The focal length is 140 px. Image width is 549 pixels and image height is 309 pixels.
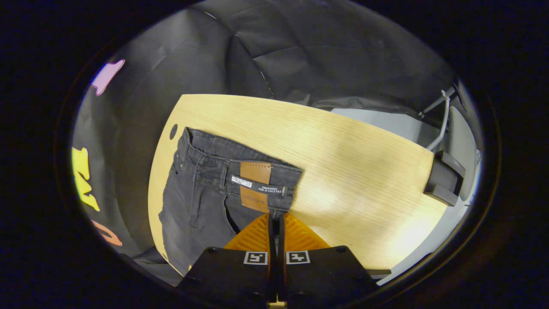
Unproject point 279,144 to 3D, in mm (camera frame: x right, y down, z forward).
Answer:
(4, -17, 155)

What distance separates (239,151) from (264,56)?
2.294 ft

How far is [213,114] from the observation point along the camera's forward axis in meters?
0.233

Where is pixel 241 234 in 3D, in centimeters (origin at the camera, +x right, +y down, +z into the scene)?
(-2.7, 6.9, 9.2)

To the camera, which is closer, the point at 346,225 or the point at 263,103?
the point at 346,225

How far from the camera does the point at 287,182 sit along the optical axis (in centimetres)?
13.7

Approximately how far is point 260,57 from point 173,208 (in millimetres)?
815

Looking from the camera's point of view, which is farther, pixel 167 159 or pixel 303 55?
pixel 303 55

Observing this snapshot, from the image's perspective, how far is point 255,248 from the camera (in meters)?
0.075

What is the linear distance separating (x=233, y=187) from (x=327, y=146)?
12.1 cm

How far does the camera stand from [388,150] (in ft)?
0.335

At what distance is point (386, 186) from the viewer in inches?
3.87

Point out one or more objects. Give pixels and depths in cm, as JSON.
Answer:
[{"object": "waist", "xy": [240, 177], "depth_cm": 15.9}]

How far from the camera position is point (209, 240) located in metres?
0.164

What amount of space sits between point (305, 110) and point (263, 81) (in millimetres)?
768

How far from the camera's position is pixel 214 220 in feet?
0.546

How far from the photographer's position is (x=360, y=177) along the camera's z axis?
11.2cm
